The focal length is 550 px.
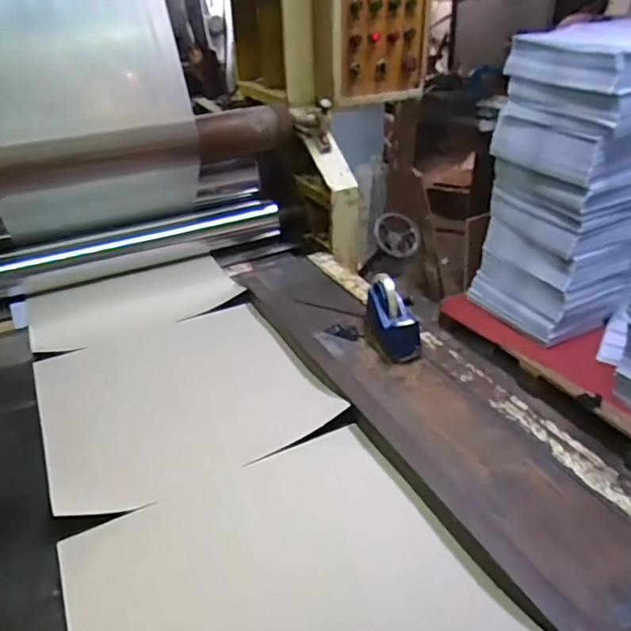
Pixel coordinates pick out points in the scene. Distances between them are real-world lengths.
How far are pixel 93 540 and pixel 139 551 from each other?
6.1 centimetres

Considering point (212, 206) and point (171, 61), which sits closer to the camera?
point (171, 61)

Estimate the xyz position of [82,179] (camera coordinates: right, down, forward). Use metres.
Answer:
(-0.518, -0.303, 1.223)

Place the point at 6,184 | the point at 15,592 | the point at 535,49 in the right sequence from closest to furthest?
1. the point at 15,592
2. the point at 6,184
3. the point at 535,49

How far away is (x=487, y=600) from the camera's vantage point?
63.3 cm

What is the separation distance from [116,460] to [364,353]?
0.475 metres

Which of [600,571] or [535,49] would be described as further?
[535,49]

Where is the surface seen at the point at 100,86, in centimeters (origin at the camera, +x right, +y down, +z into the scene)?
(-45.0, -47.9, 114.9)

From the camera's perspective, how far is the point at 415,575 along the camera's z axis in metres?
0.687

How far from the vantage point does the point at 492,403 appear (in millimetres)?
916

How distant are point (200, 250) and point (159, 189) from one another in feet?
0.637

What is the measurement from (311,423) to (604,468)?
43.1cm

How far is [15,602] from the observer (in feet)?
2.057

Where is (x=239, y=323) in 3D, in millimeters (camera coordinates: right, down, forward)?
(-159, 17, 1144)

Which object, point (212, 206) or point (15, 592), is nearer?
point (15, 592)

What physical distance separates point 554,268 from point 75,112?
5.877 ft

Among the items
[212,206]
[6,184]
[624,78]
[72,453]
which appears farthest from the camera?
[624,78]

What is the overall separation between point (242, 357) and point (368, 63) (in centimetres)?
86.7

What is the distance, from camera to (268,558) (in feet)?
2.449

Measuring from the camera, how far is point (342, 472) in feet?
2.606

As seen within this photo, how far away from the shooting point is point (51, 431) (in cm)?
88.6

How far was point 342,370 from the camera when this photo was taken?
974 mm

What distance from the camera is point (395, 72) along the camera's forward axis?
1.469m
